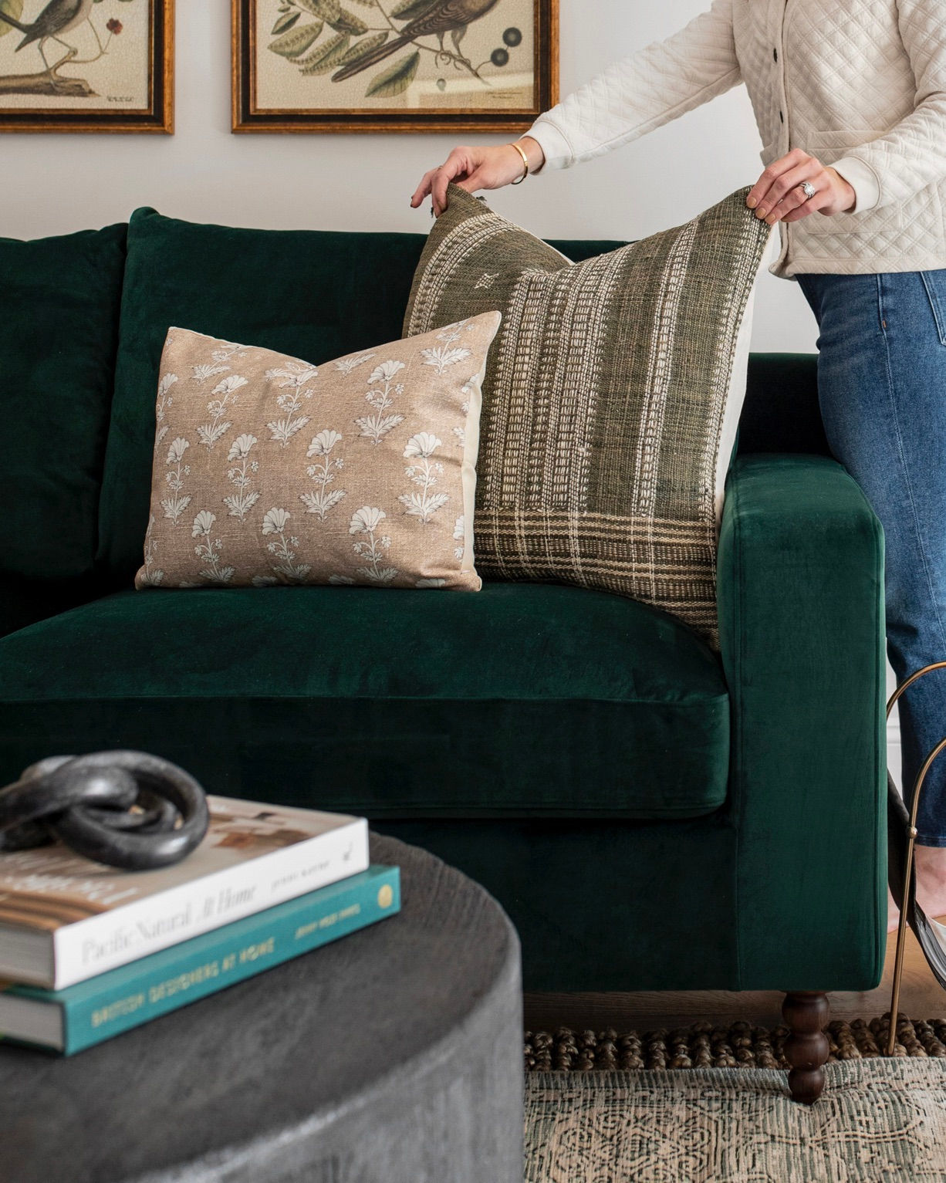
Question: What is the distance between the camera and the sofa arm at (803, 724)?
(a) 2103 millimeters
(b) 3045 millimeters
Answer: (a) 2103 millimeters

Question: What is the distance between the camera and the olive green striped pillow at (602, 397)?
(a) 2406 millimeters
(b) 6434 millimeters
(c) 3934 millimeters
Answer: (a) 2406 millimeters

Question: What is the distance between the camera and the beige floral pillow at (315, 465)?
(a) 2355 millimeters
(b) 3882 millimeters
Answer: (a) 2355 millimeters

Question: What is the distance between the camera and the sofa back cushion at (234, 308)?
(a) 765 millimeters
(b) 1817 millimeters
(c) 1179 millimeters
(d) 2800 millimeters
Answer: (d) 2800 millimeters

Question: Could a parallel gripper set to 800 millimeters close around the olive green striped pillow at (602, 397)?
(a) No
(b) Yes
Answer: (b) Yes

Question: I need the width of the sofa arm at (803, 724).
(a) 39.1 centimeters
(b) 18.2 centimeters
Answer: (b) 18.2 centimeters

